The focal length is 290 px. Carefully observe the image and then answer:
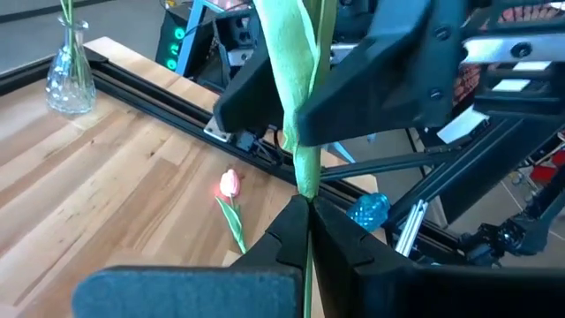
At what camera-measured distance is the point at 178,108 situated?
1.940ft

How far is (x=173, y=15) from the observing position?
1.884m

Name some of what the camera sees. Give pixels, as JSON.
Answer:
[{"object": "bare thin stem", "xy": [308, 283]}]

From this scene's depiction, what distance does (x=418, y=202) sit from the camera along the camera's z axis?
58.1cm

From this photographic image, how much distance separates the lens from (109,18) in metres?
2.477

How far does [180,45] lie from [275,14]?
2.125 m

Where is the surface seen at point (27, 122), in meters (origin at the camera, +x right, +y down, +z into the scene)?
(-0.383, -0.058, 0.422)

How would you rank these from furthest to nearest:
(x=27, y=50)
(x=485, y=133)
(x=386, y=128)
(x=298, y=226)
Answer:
(x=27, y=50) > (x=485, y=133) > (x=386, y=128) > (x=298, y=226)

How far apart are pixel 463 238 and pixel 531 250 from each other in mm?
133

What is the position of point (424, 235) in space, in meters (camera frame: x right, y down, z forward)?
(0.326, 0.172, 0.664)

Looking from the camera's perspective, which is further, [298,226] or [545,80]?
[545,80]

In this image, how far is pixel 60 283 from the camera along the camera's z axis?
307 mm

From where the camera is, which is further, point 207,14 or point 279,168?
point 207,14

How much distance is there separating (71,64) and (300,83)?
1.569 ft

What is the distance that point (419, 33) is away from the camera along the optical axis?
4.23 inches

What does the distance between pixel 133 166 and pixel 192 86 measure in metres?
0.302

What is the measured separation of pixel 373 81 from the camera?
0.103 m

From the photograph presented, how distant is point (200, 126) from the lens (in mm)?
570
